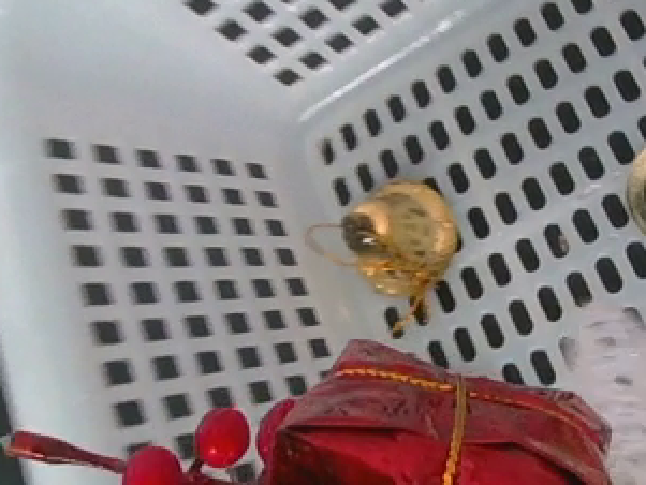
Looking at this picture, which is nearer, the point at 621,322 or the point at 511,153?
the point at 621,322

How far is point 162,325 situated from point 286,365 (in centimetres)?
4.1

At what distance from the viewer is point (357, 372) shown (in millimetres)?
96

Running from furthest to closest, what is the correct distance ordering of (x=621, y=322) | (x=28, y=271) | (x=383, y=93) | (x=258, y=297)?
(x=383, y=93) > (x=258, y=297) > (x=621, y=322) > (x=28, y=271)

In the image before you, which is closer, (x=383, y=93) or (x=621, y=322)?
(x=621, y=322)

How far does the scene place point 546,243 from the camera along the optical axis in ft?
0.789

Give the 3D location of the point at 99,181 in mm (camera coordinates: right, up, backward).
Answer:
(-58, 16, -228)

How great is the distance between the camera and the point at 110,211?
226 millimetres

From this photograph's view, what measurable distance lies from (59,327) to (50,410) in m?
0.019

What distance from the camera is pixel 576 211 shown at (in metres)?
0.237

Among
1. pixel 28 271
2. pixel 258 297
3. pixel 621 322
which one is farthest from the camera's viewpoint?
pixel 258 297

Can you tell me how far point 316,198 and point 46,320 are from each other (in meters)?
0.106

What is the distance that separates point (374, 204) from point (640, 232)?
2.97 inches

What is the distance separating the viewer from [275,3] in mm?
248

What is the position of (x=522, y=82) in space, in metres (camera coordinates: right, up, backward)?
(0.061, 0.048, -0.250)

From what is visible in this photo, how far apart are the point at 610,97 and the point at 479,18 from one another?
50 mm

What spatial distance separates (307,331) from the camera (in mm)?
255

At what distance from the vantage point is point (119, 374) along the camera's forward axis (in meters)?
0.204

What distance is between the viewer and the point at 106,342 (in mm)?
206

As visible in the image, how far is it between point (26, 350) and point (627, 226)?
158 mm

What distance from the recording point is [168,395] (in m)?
0.211

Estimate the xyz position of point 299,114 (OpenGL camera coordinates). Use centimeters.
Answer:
(-0.7, 4.3, -28.3)

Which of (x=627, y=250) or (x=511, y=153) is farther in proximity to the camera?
(x=511, y=153)
